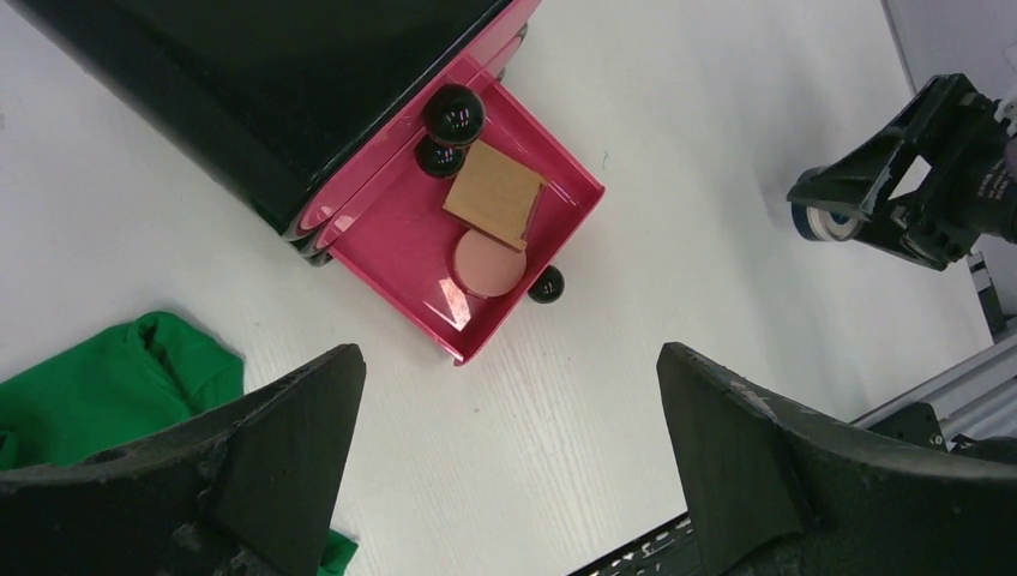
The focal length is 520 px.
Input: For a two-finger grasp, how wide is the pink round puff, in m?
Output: The pink round puff measures 0.051m across.
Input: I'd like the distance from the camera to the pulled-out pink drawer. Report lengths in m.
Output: From where the picture was taken, the pulled-out pink drawer is about 0.381m away.
